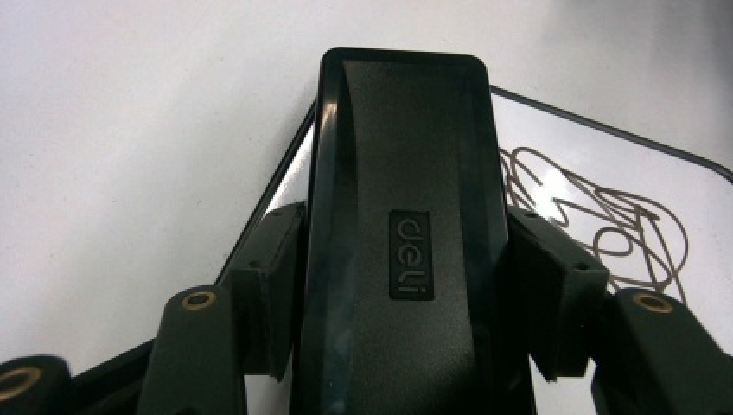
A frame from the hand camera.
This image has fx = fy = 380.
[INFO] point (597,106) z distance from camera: 152 millimeters
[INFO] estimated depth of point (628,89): 157 millimeters
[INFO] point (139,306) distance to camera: 111 millimeters
